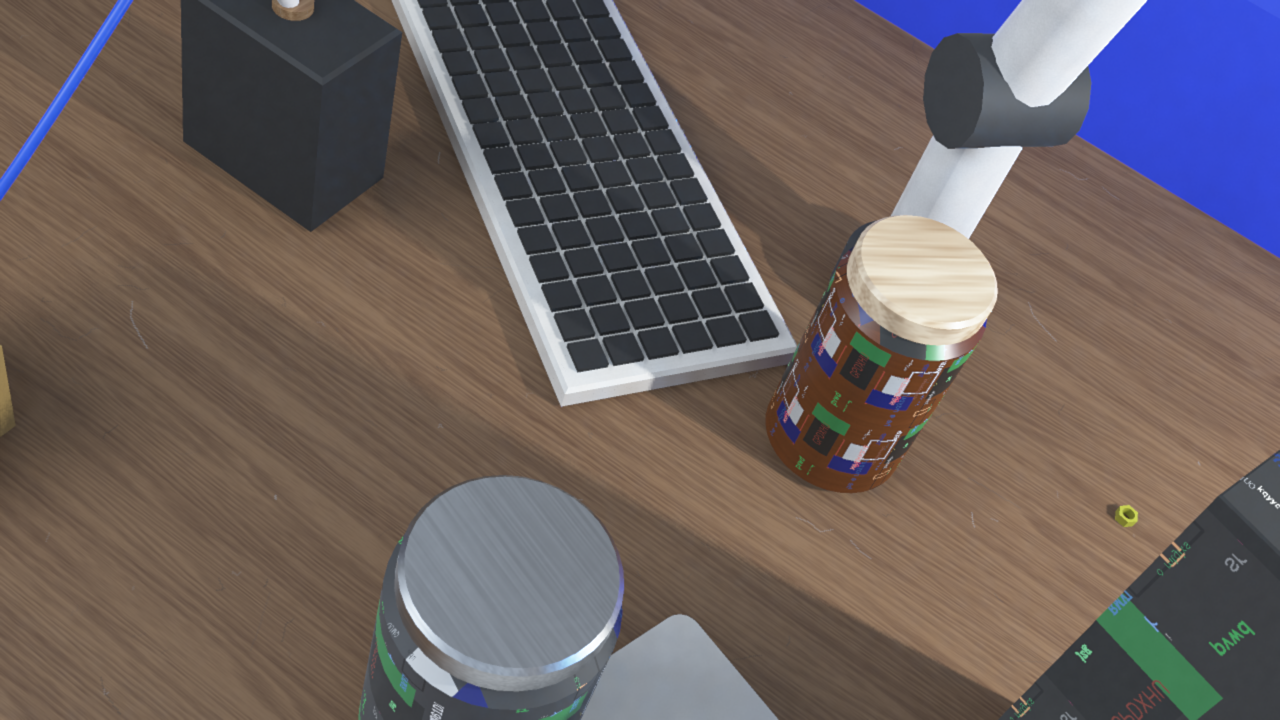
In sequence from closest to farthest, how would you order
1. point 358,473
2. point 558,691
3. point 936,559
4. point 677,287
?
1. point 558,691
2. point 358,473
3. point 936,559
4. point 677,287

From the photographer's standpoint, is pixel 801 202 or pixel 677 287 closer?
pixel 677 287

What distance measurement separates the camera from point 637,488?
0.692 m

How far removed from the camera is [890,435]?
0.674 metres

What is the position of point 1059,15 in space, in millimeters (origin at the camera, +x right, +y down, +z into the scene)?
(175, -144, 614)

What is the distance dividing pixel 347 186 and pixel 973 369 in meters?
0.342

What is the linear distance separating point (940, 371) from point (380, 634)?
0.889ft

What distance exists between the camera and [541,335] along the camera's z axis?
719 millimetres

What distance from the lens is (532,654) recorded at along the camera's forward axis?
18.91 inches

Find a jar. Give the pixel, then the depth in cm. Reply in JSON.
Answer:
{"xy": [880, 352], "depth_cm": 63.2}

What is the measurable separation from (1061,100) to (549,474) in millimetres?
289

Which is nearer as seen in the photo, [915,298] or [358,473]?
[915,298]

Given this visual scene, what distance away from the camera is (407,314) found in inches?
28.51

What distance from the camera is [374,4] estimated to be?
0.858 m

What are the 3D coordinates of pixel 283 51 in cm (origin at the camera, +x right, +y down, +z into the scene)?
(-16.2, -14.0, 66.9)

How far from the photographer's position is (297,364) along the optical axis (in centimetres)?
69.1

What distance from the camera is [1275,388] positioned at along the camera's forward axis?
32.81 inches

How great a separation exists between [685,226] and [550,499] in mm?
294
